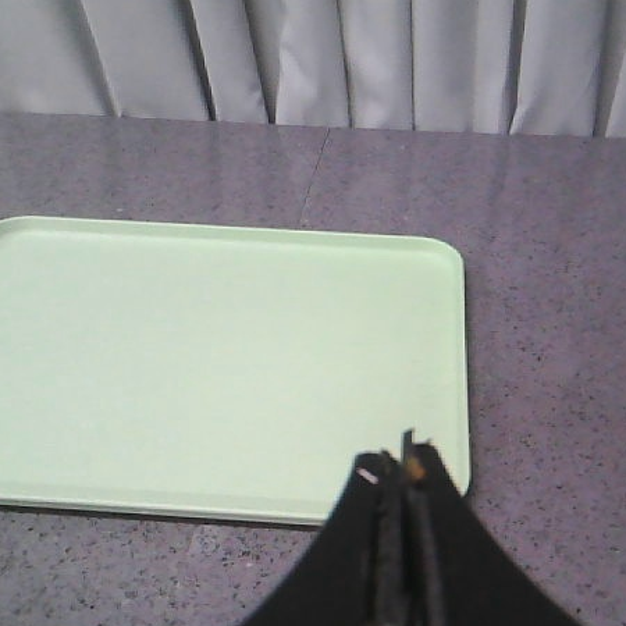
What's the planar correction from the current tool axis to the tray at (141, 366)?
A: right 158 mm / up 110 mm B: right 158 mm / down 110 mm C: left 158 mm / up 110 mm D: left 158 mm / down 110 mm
D
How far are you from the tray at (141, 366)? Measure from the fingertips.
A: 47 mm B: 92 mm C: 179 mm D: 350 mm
D
